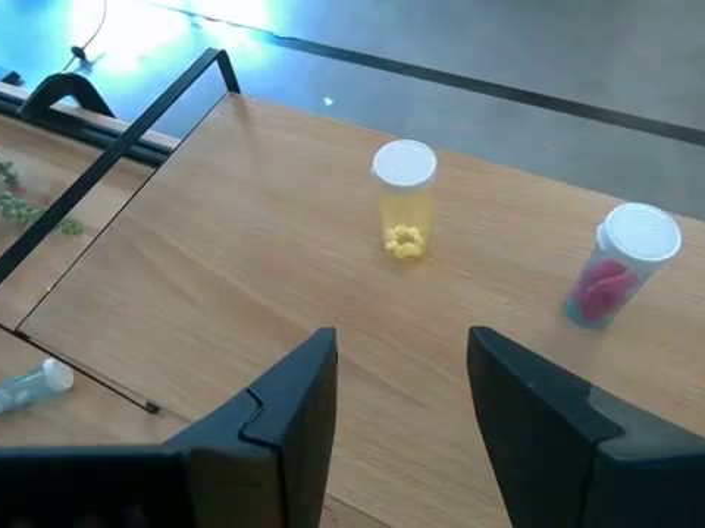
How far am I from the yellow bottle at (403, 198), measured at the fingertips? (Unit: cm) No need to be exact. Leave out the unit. 10
